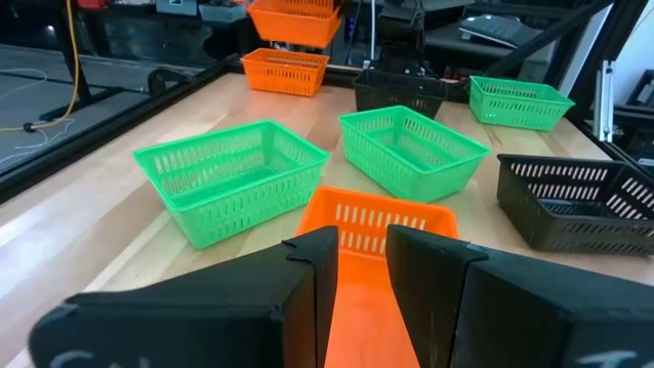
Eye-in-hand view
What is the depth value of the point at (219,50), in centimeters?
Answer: 233.3 cm
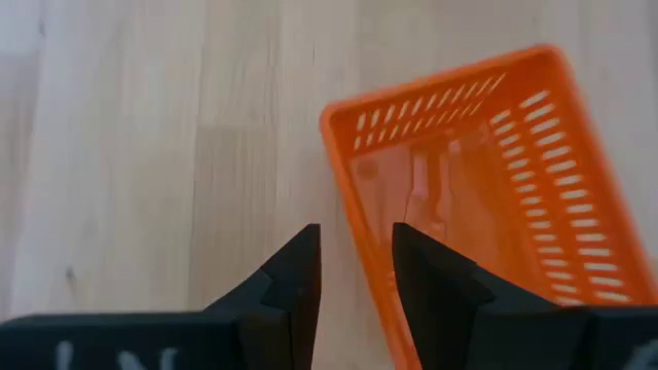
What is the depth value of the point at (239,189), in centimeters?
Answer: 20.2 cm
